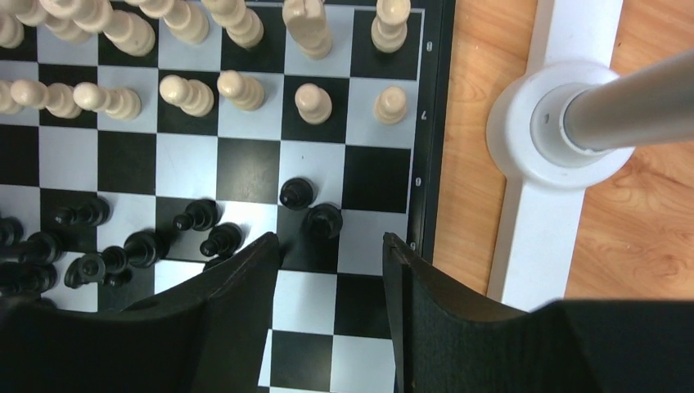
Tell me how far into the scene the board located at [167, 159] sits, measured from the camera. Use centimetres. About 17.6 centimetres
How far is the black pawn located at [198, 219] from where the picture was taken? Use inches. About 6.6 inches
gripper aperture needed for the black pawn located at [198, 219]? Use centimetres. About 1.4 centimetres
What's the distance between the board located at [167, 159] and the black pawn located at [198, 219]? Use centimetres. About 3.7 centimetres
